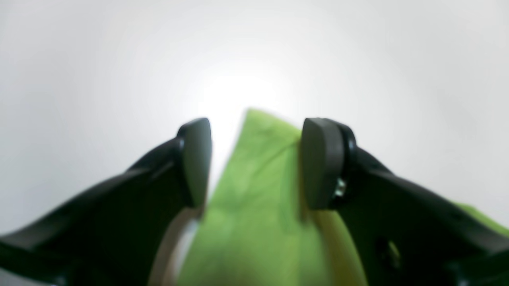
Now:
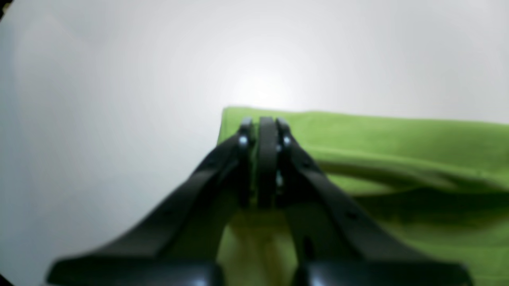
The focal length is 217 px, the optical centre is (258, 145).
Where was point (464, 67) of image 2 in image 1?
out of view
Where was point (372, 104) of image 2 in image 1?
out of view
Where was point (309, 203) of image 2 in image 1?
on the gripper
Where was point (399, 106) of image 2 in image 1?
out of view
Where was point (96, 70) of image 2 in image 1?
out of view
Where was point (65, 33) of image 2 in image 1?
out of view
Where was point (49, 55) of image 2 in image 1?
out of view
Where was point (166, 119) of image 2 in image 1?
out of view
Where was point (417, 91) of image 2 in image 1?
out of view
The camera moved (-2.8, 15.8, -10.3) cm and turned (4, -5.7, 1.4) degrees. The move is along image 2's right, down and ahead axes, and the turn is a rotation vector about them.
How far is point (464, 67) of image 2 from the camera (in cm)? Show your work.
Same point in image 1: out of view, so can't triangulate
Depth by eye ≈ 21.6 cm
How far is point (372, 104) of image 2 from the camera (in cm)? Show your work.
Same point in image 1: out of view, so can't triangulate
Depth by eye ≈ 20.5 cm
